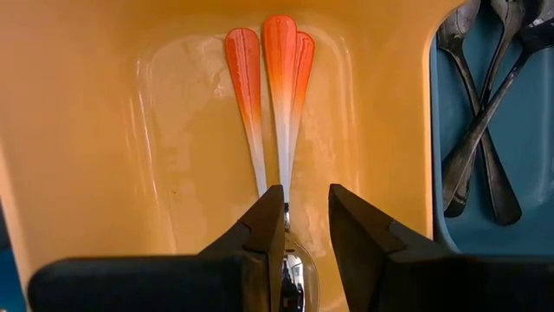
1. Holding the gripper still, which way must the spoon seen at column 535, row 34 be shifted, left or right as the camera sees it, to end up at the gripper?
left
2. Moving sideways, through which edge could the yellow tray seen at column 127, row 172 leave the frame after the shorter trip: left or right?
left
3. To centre the yellow tray seen at column 127, row 172 in a zoomed-in view, which direction should the view window pan, left or right?
left
